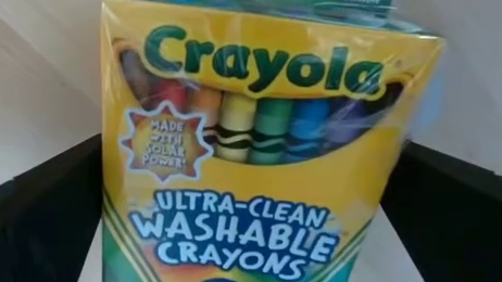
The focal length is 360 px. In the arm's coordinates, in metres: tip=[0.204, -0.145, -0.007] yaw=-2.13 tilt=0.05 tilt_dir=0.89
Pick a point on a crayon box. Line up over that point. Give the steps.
Crayon box: at (129, 222)
Spot straight below the gripper: (238, 155)
Gap right in the image ≈ -0.028 m
Gap up in the image ≈ -0.004 m
Image right, in the arm's axes = (cos(yaw), sin(yaw)) = (cos(-2.13), sin(-2.13)) = (-0.531, -0.848)
Image up, in the arm's axes = (-sin(yaw), cos(yaw)) = (0.848, -0.531)
Move = gap right · image right + gap up · image up = -0.028 · (-0.531, -0.848) + (-0.004) · (0.848, -0.531) = (0.011, 0.026) m
New position = tip + move = (0.204, -0.145) + (0.011, 0.026) = (0.215, -0.119) m
Distance to move = √(0.011² + 0.026²) = 0.028 m
Lined up to begin with (within 0.02 m)? 0.028 ≥ 0.02, so no
